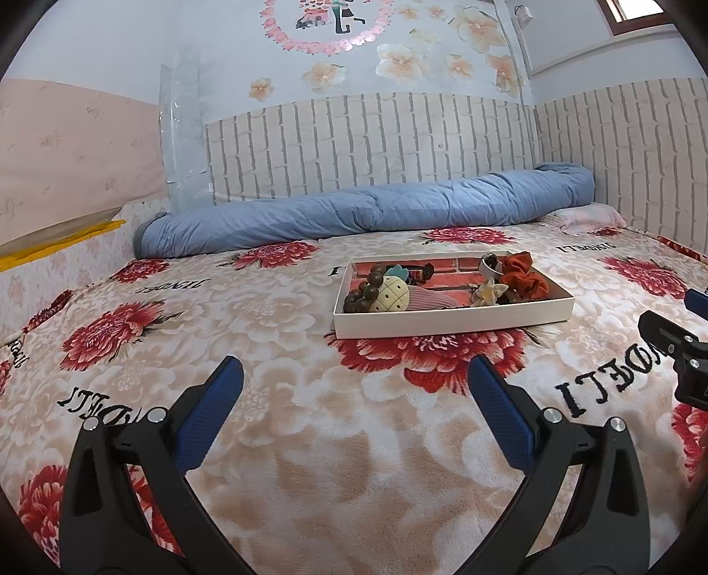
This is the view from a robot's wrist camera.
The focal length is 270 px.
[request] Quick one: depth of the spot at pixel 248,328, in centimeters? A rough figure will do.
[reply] 36 centimeters
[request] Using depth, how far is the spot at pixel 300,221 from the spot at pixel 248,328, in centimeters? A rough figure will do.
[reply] 58 centimeters
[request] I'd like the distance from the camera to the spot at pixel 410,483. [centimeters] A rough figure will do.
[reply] 14 centimeters
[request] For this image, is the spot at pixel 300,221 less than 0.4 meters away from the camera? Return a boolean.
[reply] false
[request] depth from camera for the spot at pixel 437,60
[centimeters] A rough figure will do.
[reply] 103 centimeters
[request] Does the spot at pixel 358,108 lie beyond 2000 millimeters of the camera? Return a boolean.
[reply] false
